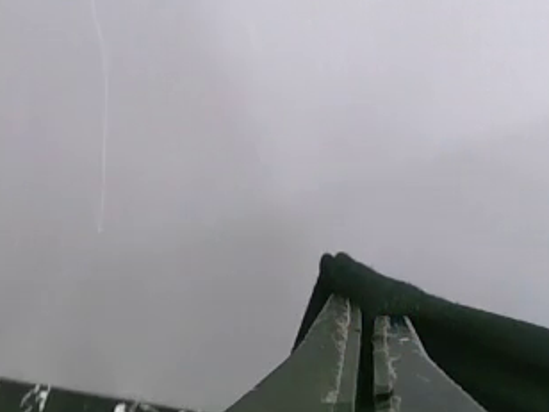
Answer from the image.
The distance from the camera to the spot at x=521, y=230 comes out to 76 centimetres.
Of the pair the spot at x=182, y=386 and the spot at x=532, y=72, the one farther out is the spot at x=182, y=386.
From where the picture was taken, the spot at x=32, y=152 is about 71 centimetres away.
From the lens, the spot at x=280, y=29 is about 65 centimetres away.
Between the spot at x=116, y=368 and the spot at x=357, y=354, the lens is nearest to the spot at x=357, y=354.
